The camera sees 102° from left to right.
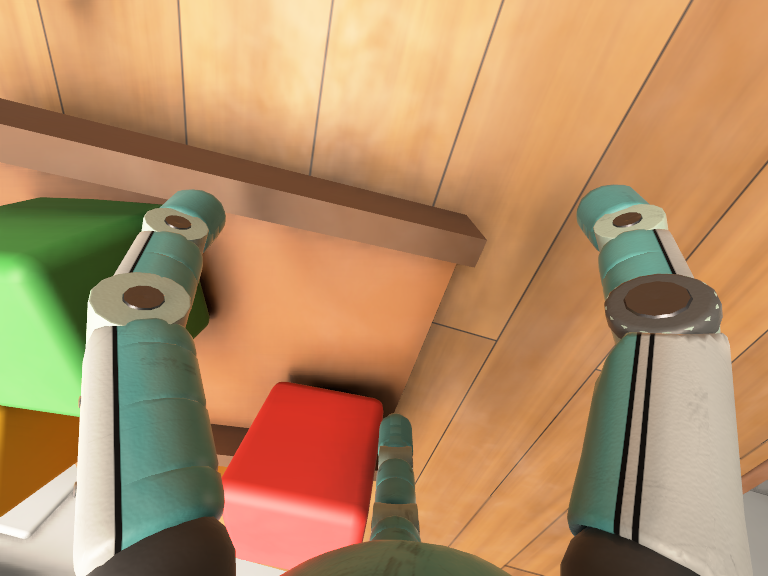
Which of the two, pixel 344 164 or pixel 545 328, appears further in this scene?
pixel 545 328

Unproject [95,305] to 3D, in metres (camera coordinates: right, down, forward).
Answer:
(-0.056, 0.003, 0.061)

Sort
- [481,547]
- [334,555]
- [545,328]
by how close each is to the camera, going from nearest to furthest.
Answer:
[334,555] < [545,328] < [481,547]

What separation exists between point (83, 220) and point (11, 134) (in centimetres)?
3.9

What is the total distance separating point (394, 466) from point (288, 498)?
6.0 cm

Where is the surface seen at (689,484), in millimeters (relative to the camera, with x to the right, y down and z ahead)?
(41, 26, 42)

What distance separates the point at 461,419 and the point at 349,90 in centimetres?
27.2

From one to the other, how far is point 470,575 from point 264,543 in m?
0.20

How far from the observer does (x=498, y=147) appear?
0.583 feet

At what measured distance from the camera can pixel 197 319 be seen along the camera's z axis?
187mm

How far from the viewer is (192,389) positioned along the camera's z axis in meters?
0.06

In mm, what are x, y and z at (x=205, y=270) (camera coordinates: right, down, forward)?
(-108, -11, 189)

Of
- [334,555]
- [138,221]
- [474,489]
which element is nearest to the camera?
[334,555]

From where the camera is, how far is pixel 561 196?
0.19m

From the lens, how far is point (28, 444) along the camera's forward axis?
0.17 meters

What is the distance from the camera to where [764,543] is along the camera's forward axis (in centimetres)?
105.1

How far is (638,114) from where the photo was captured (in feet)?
0.53

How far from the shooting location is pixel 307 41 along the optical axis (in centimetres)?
16.5

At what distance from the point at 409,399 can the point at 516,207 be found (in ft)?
0.61

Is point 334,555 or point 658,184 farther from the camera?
point 658,184

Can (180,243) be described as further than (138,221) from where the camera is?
No

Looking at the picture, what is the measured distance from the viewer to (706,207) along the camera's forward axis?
17.9cm

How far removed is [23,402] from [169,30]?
0.20m
